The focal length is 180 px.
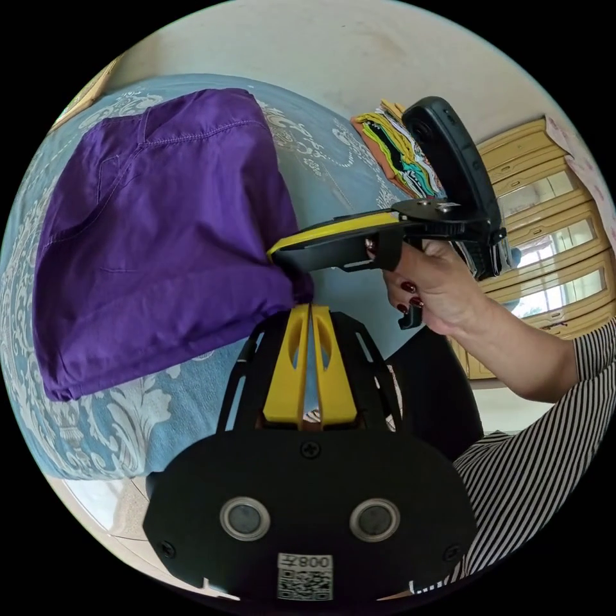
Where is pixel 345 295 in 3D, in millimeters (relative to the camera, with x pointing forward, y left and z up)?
(270, -56, 26)

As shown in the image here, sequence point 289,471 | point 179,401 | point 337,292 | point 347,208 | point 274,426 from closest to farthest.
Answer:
1. point 289,471
2. point 274,426
3. point 179,401
4. point 337,292
5. point 347,208

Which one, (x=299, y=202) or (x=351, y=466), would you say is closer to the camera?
(x=351, y=466)

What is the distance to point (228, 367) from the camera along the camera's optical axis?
6.35 inches

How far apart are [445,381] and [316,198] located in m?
0.515

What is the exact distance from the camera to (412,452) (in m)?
0.042

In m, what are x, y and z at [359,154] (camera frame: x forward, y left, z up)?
(0.499, -0.188, 0.583)

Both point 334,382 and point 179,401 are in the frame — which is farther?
point 179,401

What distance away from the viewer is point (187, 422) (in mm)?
125

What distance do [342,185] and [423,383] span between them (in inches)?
20.69

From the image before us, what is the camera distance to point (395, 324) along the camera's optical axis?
0.330 m

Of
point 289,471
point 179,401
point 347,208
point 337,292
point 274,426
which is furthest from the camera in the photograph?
point 347,208

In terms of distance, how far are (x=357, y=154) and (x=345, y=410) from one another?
756 mm

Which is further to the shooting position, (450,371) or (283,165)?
(450,371)

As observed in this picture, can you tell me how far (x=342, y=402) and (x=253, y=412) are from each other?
0.115ft

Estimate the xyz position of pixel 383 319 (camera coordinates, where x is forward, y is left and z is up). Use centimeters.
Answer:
(31.1, -13.5, -1.3)

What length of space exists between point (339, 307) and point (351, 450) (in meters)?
0.221

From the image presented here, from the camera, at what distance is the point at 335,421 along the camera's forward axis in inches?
2.40

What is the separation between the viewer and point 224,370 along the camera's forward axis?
15.8cm

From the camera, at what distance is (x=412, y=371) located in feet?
1.350

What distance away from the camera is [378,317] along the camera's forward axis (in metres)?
0.304

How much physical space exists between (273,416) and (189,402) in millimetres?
128

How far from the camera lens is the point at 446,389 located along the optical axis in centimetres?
35.3
